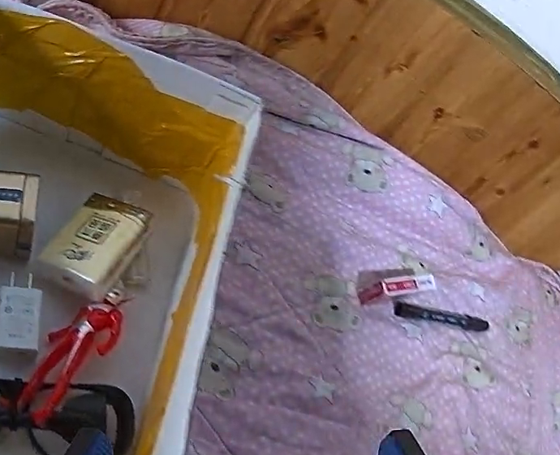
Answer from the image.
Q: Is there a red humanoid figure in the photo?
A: Yes, a red humanoid figure is visible in the photo.
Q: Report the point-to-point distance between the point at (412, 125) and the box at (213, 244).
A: 340mm
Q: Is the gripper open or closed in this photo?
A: The gripper appears to be open, as its two tips are well apart at the bottom edge of the photo.
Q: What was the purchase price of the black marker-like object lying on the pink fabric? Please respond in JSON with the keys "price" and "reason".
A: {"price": null, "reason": "The purchase price cannot be determined from the photo."}
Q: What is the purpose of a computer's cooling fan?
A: A cooling fan moves air through the computer to carry heat away from its components and prevent overheating.
